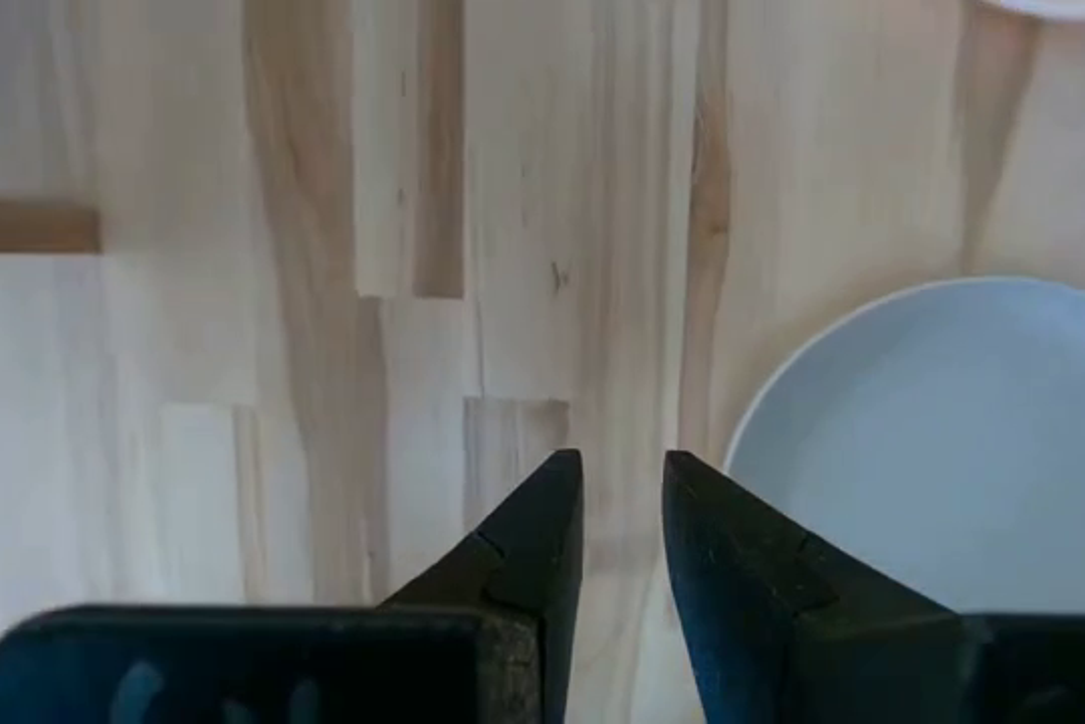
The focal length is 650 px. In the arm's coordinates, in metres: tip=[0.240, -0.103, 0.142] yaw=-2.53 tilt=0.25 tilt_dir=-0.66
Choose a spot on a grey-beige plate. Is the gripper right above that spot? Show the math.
Grey-beige plate: at (969, 443)
Going straight down, the gripper lands at: (626, 373)
Gap right in the image ~ 0.137 m
Gap up in the image ~ -0.028 m
Image right, in the arm's axes = (cos(yaw), sin(yaw)) = (cos(-2.53), sin(-2.53)) = (-0.819, -0.574)
Image up, in the arm's axes = (-sin(yaw), cos(yaw)) = (0.574, -0.819)
Move = gap right * image right + gap up * image up = 0.137 * (-0.819, -0.574) + (-0.028) * (0.574, -0.819) = (-0.128, -0.056) m
Goal = tip + move = (0.240, -0.103) + (-0.128, -0.056) = (0.112, -0.159) m
Distance to move = sqrt((-0.128)**2 + (-0.056)**2) = 0.140 m
Lined up (within 0.02 m)? 0.140 >= 0.02, so no
